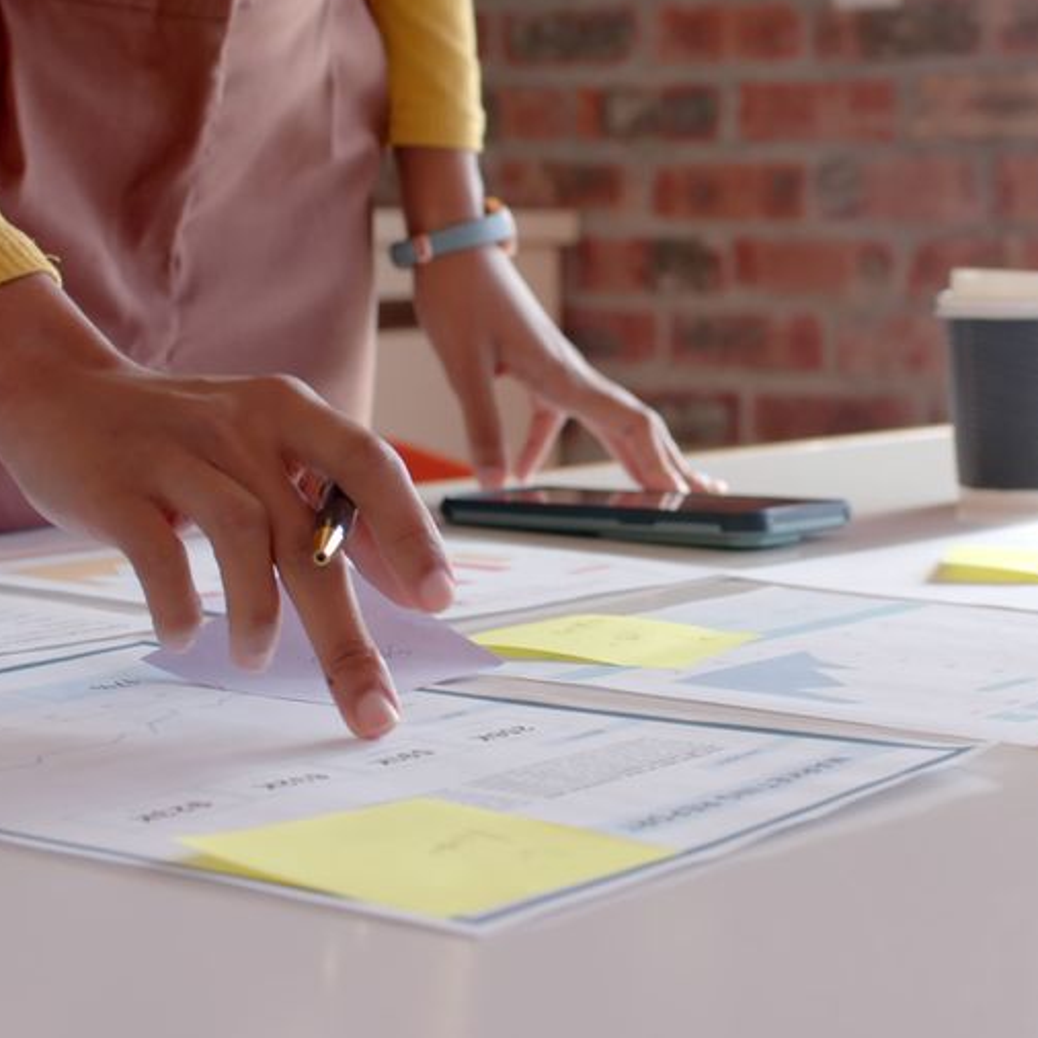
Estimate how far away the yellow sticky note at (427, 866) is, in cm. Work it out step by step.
Edge pixels: (187, 845), (667, 857)
Physical size parallel to the image plane: about 11.4 cm
Size in the image = sqrt((667 - 187)^2 + (857 - 845)^2) = 480 px
Focal length: about 2350 px
Depth = focal length * physical size / size in the image = 2350 * 11.4 / 480 = 55.8 cm
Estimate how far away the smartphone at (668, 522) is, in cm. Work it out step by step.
Edge pixels: (437, 509), (843, 527)
Physical size parallel to the image plane: about 20.0 cm
Size in the image = sqrt((843 - 437)^2 + (527 - 509)^2) = 406 px
Depth = focal length * physical size / size in the image = 2350 * 20.0 / 406 = 115.8 cm
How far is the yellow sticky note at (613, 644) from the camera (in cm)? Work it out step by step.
Edge pixels: (478, 633), (740, 646)
Physical size parallel to the image plane: about 9.5 cm
Size in the image = sqrt((740 - 478)^2 + (646 - 633)^2) = 262 px
Depth = focal length * physical size / size in the image = 2350 * 9.5 / 262 = 85.2 cm
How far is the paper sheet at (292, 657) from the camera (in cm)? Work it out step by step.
Edge pixels: (149, 663), (446, 623)
Physical size parallel to the image plane: about 10.2 cm
Size in the image = sqrt((446 - 149)^2 + (663 - 623)^2) = 300 px
Depth = focal length * physical size / size in the image = 2350 * 10.2 / 300 = 79.9 cm
